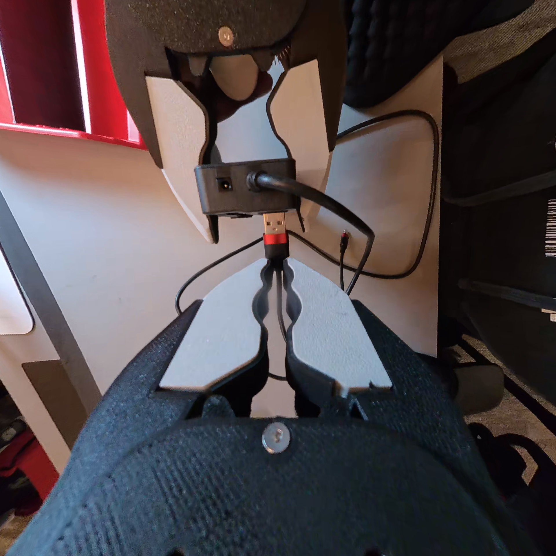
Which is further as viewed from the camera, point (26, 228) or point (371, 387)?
point (26, 228)

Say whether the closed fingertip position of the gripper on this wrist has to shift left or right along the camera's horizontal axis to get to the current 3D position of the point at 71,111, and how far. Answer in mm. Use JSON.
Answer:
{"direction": "left", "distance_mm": 234}

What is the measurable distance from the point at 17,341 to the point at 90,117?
401 millimetres

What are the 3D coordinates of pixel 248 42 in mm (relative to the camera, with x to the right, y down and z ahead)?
(-12, -100, 98)

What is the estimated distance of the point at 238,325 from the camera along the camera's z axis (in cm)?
8.3

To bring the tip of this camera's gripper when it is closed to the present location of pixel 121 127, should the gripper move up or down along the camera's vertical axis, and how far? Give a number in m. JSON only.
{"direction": "up", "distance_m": 0.173}

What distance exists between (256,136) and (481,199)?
23.8 centimetres

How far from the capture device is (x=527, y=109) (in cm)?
19.8

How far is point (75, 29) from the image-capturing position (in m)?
0.250

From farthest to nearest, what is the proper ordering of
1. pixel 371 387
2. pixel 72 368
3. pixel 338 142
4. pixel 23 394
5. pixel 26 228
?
pixel 23 394 > pixel 72 368 > pixel 26 228 > pixel 338 142 > pixel 371 387

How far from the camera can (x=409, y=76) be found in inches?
8.93

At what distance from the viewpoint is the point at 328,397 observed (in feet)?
0.218

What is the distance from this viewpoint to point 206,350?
7.3 centimetres

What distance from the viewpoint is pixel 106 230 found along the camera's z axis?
32.5 cm

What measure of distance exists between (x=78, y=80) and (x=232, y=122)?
18.3 cm

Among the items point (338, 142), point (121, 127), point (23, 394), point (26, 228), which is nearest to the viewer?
point (338, 142)

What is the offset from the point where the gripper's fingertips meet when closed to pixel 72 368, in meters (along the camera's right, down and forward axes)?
(-0.362, 0.169, 0.267)

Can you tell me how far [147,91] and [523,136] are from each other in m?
0.289

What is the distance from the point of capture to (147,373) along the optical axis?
6.7cm

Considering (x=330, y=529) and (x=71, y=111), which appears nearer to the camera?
(x=330, y=529)

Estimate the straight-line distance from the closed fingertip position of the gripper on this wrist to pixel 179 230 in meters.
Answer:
0.221

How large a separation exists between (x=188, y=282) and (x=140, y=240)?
0.284 feet

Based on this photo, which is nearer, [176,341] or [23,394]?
[176,341]

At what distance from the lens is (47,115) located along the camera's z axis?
240mm

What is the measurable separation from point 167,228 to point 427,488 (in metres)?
0.340

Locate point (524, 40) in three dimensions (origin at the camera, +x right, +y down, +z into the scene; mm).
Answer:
(805, -775, 761)

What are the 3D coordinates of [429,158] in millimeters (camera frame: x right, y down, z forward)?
(164, -130, 254)
